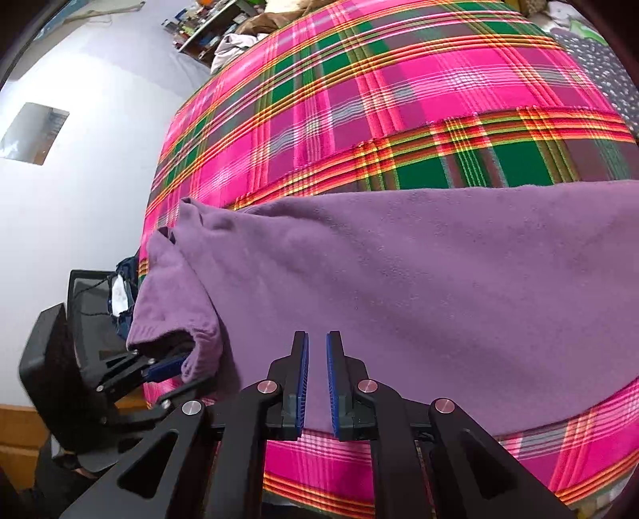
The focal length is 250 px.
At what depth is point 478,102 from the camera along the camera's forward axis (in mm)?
128

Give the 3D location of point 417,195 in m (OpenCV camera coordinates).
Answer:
(0.065, -0.048, 0.140)

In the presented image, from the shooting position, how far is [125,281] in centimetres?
72.4

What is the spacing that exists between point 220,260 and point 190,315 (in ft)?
0.203

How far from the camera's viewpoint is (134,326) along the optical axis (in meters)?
0.204

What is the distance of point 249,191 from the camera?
248mm

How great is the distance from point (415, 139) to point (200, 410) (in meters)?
0.208

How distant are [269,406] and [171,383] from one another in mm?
332

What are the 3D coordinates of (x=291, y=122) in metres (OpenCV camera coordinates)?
(-0.025, -0.163, 0.233)

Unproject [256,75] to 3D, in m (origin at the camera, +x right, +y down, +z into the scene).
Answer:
(-0.094, -0.324, 0.301)

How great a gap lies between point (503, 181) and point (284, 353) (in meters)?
0.203

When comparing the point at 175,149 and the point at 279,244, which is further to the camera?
the point at 175,149

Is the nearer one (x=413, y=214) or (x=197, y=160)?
(x=413, y=214)

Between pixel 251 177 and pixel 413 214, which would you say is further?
pixel 251 177

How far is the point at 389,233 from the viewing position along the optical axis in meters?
0.146

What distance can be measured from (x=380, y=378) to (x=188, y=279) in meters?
0.213

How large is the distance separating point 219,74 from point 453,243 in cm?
60.5

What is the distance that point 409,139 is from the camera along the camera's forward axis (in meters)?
0.160

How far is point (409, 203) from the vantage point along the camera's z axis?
0.465ft

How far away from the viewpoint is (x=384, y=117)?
173 mm

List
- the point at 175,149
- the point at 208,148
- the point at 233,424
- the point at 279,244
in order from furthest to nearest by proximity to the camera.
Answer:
the point at 175,149 > the point at 208,148 > the point at 279,244 > the point at 233,424

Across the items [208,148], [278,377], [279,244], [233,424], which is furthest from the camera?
[208,148]

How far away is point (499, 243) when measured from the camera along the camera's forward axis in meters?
0.112
